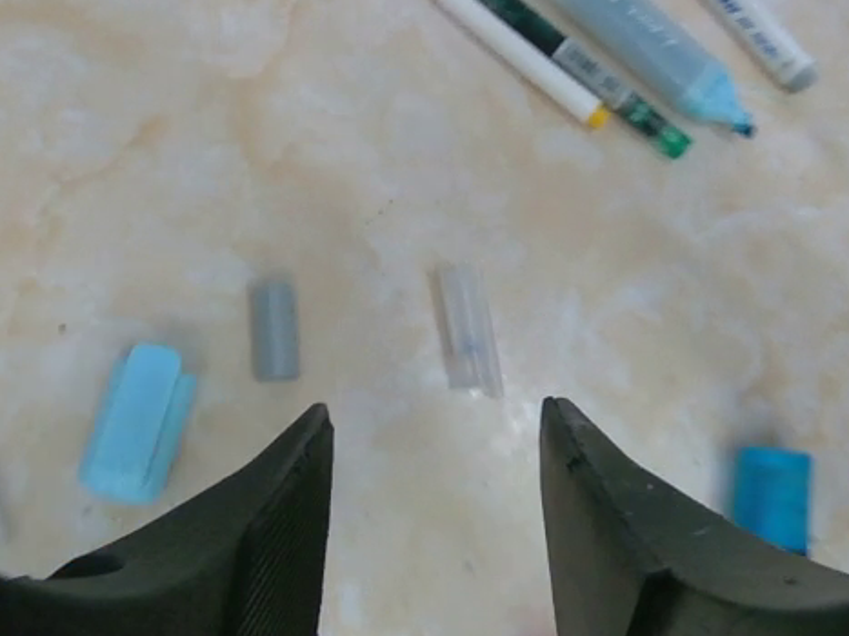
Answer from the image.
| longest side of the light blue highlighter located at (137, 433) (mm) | 44 |
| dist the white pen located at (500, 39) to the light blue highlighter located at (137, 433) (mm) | 176 |
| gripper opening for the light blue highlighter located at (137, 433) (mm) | 22 |
